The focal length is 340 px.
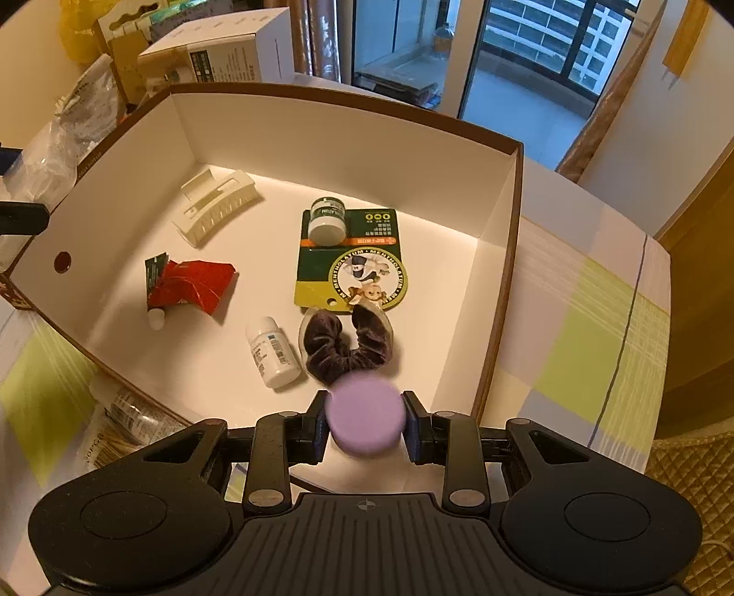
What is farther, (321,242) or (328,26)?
(328,26)

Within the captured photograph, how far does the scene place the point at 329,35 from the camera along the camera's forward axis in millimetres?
1152

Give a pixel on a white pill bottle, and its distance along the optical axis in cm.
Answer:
[272,352], 23.9 cm

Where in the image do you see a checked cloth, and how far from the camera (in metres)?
[583,339], 0.270 metres

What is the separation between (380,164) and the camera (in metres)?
0.283

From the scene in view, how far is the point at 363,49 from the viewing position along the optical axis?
1523 mm

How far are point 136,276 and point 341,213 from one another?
210 millimetres

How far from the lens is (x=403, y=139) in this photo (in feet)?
0.823

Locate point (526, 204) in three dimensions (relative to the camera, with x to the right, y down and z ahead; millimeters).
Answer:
(182, -125, 341)

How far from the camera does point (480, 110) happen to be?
1.600 m

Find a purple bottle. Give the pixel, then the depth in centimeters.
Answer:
[366,421], 10.8 centimeters

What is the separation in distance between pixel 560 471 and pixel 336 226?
0.846ft

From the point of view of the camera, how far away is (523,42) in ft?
6.061

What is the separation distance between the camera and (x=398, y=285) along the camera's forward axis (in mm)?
286

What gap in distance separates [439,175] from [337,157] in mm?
94

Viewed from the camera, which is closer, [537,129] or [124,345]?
[124,345]

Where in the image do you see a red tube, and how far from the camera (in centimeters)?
[188,287], 26.0 centimeters

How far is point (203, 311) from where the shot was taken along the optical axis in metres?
0.255

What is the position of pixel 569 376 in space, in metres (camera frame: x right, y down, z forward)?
(0.175, 0.052, 0.255)

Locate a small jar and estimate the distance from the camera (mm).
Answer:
(327,223), 281 mm

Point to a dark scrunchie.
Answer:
(344, 350)

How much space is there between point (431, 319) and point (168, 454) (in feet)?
0.770

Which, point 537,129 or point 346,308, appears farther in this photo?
point 537,129
